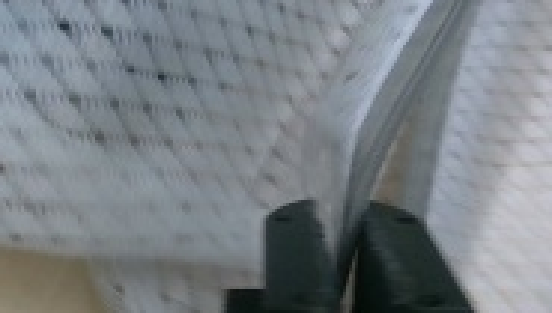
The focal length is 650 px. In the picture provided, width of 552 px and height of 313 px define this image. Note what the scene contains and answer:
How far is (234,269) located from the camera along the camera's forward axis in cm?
13.2

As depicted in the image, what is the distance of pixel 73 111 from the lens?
0.132 m

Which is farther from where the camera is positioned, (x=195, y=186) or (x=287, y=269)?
(x=195, y=186)

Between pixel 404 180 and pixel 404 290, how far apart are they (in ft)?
0.235

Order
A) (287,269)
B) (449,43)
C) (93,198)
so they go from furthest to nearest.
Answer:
(449,43) → (93,198) → (287,269)

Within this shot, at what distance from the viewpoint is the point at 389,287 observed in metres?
0.081

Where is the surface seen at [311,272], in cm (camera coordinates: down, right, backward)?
(1.5, 0.5, -8.5)

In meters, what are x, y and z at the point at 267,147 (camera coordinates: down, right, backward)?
(-0.002, -0.002, -0.148)

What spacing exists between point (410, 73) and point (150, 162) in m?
0.059

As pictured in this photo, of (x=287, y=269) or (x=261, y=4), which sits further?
(x=261, y=4)

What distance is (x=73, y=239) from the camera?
0.132 metres

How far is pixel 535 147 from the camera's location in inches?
6.10

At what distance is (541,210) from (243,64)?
76mm

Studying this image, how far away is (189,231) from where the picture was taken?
0.131m

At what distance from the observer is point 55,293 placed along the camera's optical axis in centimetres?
14.0

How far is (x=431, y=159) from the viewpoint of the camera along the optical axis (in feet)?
0.501

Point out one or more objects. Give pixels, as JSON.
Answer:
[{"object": "bag", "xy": [22, 37]}]

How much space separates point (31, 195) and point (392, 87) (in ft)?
0.248
